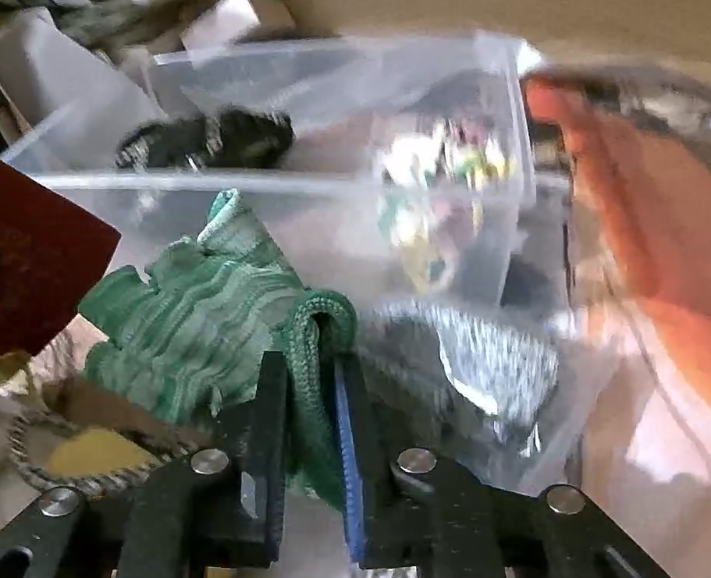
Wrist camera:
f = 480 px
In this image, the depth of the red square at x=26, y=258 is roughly 0.150 meters.
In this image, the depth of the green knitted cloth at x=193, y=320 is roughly 0.132 meters.
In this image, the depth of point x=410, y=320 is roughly 0.132 meters.
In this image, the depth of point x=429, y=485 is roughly 0.076 meters.
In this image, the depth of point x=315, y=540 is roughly 0.135 meters.
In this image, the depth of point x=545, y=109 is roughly 0.331 meters.
